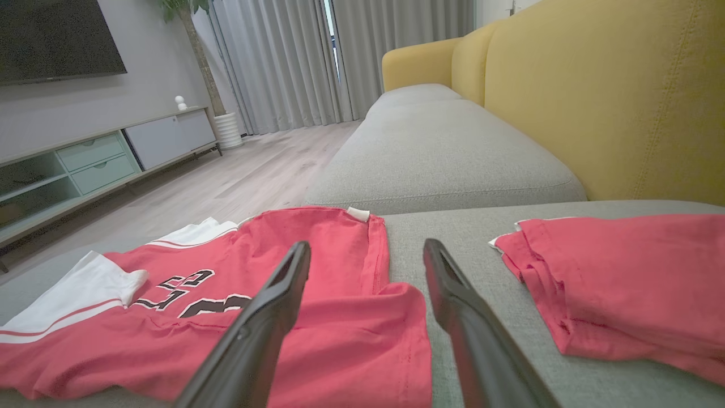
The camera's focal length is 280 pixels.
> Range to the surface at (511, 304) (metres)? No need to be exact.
0.2 m
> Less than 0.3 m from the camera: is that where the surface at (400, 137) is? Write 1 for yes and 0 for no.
0
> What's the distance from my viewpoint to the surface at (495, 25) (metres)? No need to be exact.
1.3 m
